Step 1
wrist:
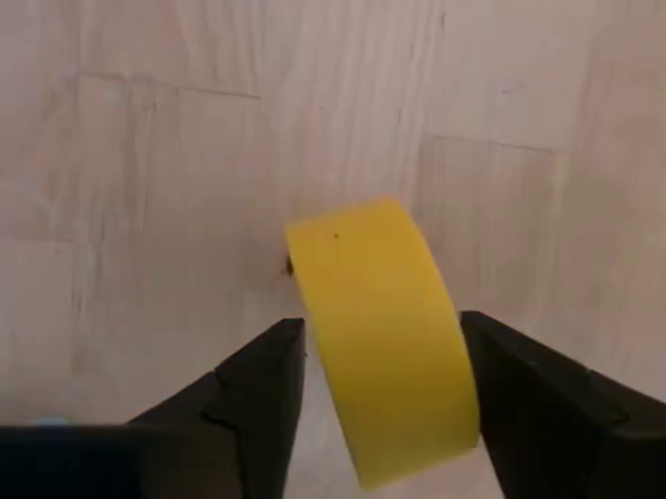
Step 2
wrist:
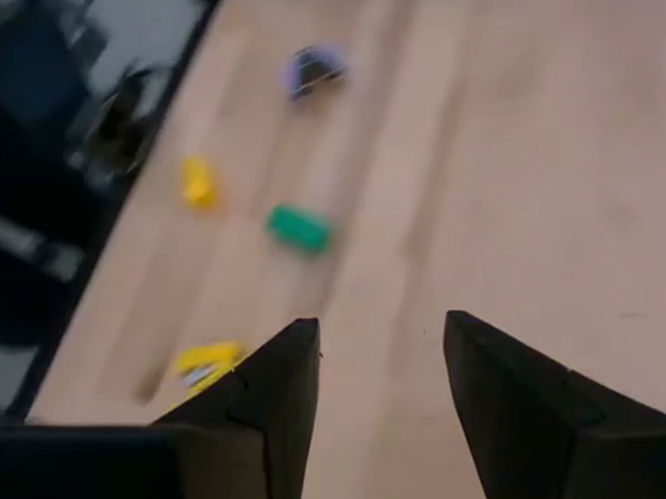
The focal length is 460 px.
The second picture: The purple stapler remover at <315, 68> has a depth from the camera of 34 centimetres.
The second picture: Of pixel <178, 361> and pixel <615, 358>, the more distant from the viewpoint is pixel <178, 361>.
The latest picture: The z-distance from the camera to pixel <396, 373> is 25 centimetres.
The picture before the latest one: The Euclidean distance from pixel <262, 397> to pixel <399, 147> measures 9 centimetres.
